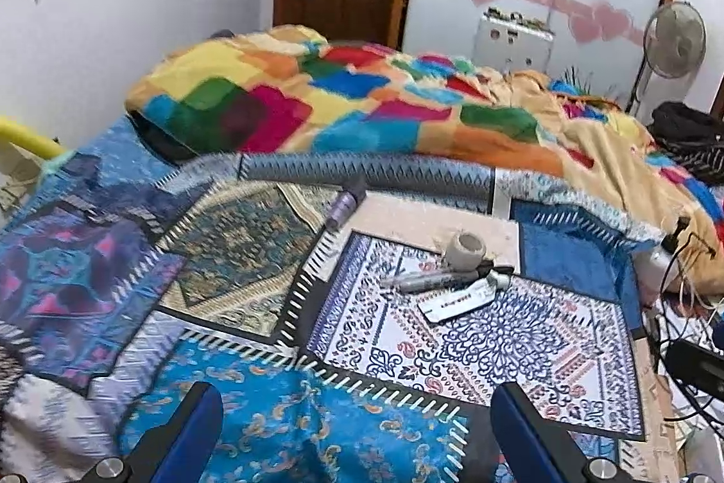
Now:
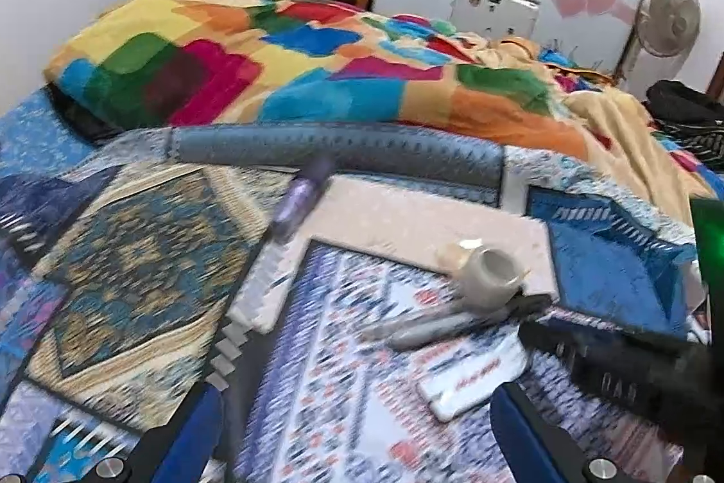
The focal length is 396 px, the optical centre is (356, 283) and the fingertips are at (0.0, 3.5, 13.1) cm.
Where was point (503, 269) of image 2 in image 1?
[473, 243]
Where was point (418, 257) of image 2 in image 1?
[421, 243]
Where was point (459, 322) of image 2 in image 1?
[445, 277]
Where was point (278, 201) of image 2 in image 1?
[330, 208]
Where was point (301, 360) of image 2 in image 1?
[346, 296]
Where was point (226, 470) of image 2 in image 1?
[299, 350]
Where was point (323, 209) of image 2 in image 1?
[359, 213]
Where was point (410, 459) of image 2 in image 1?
[409, 352]
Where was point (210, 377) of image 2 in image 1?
[289, 304]
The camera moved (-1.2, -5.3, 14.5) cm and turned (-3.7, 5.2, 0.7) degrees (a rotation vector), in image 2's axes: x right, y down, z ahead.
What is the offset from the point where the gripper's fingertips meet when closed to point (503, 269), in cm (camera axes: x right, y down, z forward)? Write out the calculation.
In image 1: (473, 243)
Lens distortion: small
Corrected for the turn = (473, 243) rotated by (3.7, -5.2, -0.7) degrees = (435, 217)
Disparity in x = 435 - 503 = -68 px
Pixels from centre = 435 - 356 = 79 px
Depth = (focal length · move right - pixels from centre · move ahead) / disparity = (396 · (-1.2) - 79 · 14.5) / (-68) = (-475.2 - 1145.5) / (-68) = -1620.7 / (-68) = 23.8 cm
Right of the camera ≈ 9.3 cm
Down from the camera ≈ -0.9 cm
From the fingertips = (right, down, depth) - fingertips = (9.3, -0.9, 23.8) - (0.0, 3.5, 13.1) = (9.3, -4.4, 10.7) cm
Would closing now pinch that exact spot? no
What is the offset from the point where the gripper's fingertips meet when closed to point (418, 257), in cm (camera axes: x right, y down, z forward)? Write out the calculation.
In image 1: (421, 243)
Lens distortion: small
Corrected for the turn = (421, 243) rotated by (3.7, -5.2, -0.7) degrees = (384, 217)
Disparity in y = 217 - 257 = -40 px
Pixels from centre = 217 - 283 = -66 px
Depth = (focal length · move down - pixels from centre · move ahead) / disparity = (396 · (-5.3) - (-66) · 14.5) / (-40) = (-2098.8 - (-957)) / (-40) = -1141.8 / (-40) = 28.5 cm
Right of the camera = (x - centre x) · depth / focal length = (418 - 356) · 28.5 / 396 = 4.5 cm
Down from the camera = (y - centre y) · depth / focal length = (257 - 283) · 28.5 / 396 = -1.9 cm
From the fingertips = (right, down, depth) - fingertips = (4.5, -1.9, 28.5) - (0.0, 3.5, 13.1) = (4.5, -5.4, 15.4) cm
Would closing now pinch that exact spot? no
